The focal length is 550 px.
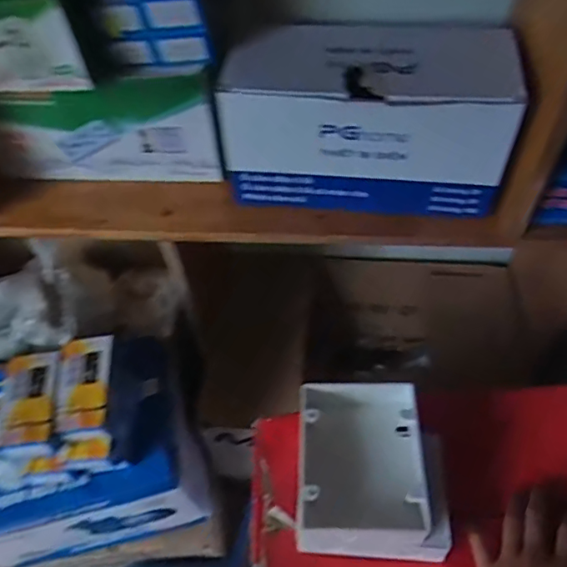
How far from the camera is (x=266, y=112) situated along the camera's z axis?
1.717ft

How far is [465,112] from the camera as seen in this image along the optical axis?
50.7 centimetres

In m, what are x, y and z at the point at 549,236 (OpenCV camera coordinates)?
(0.293, -0.052, 0.603)

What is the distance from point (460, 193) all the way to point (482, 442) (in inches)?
10.59

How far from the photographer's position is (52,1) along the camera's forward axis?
1.478ft

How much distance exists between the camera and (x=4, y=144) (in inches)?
24.55

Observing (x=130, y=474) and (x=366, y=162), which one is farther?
(x=130, y=474)

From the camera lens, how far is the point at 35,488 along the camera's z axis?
64.0cm

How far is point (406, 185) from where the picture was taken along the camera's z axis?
1.901ft

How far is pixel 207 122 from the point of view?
0.584 m

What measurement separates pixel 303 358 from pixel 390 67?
46.3 centimetres

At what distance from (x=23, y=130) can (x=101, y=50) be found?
0.150 metres

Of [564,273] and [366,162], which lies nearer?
[366,162]

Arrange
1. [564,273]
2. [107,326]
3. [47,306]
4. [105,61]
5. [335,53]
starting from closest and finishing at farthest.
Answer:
[105,61] → [335,53] → [564,273] → [47,306] → [107,326]

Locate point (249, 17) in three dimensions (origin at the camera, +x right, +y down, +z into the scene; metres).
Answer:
(-0.045, -0.356, 0.733)

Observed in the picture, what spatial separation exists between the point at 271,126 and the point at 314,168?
68 mm

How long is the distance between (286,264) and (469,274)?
31.2cm

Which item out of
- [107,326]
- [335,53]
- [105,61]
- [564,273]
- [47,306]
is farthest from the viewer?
[107,326]

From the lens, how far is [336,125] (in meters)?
0.525

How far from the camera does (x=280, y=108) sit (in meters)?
0.516

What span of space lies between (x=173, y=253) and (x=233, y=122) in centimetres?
17.4

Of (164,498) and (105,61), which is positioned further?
(164,498)

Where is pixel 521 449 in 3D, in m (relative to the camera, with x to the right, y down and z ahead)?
(0.256, 0.179, 0.588)
